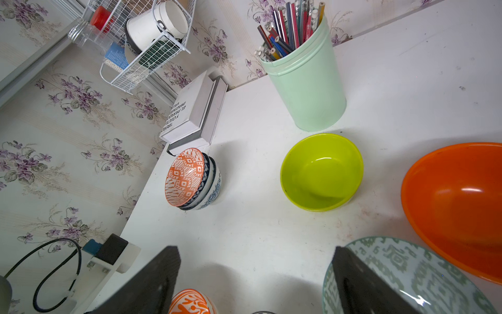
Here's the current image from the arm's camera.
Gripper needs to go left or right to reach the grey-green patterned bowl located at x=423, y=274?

right

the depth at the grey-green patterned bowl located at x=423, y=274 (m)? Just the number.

0.153

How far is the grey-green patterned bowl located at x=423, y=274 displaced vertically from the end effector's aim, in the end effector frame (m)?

0.067 down

